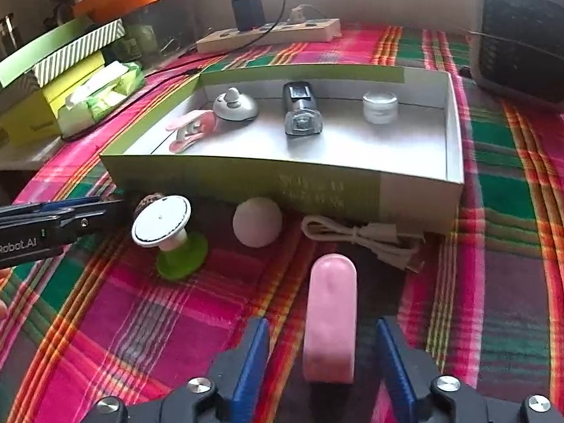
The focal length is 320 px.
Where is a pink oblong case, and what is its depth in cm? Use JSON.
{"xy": [331, 319], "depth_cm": 10.9}
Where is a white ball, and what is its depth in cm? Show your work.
Location: (258, 222)
Edge pixels: (257, 197), (257, 248)
Size in the image = 248 - 197 = 51 px
Actual size ≈ 2.6 cm
Depth = focal length * actual size / size in the image = 320 * 2.6 / 51 = 16.3 cm
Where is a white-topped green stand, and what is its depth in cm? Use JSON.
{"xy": [168, 229], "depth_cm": 13.7}
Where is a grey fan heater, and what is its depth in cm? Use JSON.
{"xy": [530, 40], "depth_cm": 18.9}
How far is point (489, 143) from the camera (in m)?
0.205
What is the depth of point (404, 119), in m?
0.227
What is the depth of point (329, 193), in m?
0.153
